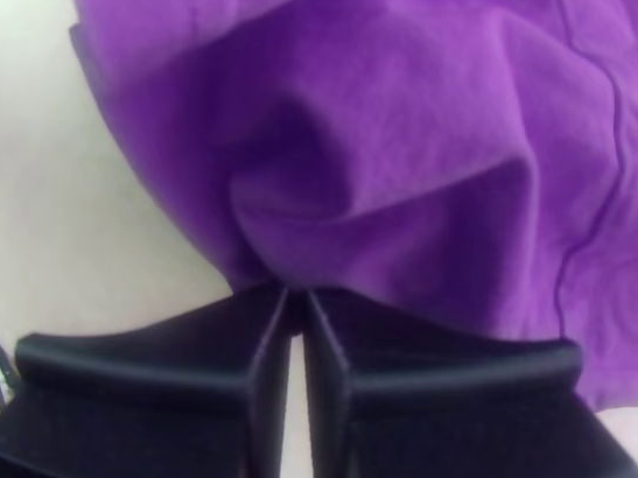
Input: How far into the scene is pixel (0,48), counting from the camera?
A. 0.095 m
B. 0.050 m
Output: A.
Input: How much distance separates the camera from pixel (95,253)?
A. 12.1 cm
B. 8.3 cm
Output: A.
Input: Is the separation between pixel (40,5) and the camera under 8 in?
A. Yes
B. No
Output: A.
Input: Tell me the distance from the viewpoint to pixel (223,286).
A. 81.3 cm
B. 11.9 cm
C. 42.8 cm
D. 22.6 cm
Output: B.
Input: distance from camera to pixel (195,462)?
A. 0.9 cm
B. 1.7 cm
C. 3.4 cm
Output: C.
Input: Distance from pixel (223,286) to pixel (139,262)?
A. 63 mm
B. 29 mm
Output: B.
